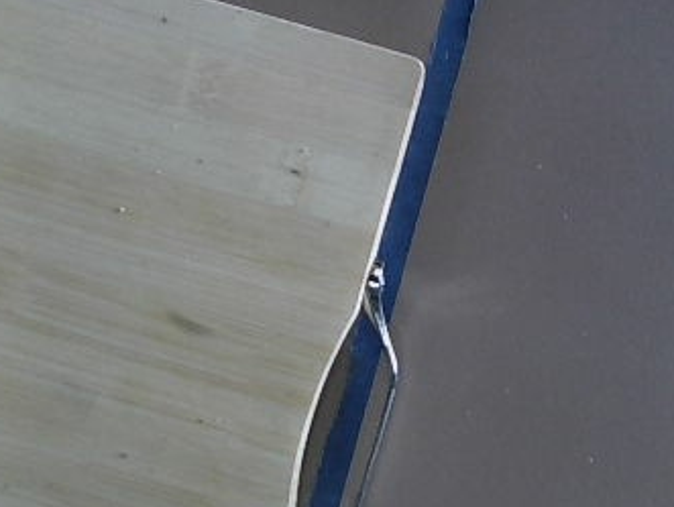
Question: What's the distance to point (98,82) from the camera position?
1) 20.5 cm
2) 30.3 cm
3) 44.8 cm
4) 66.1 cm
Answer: 2) 30.3 cm

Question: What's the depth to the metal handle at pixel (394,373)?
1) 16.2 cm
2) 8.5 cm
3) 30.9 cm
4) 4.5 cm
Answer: 3) 30.9 cm

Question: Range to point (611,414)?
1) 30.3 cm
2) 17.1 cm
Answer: 1) 30.3 cm

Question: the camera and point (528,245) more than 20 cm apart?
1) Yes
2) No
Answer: 1) Yes

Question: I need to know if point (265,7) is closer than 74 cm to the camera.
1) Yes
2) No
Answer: 1) Yes

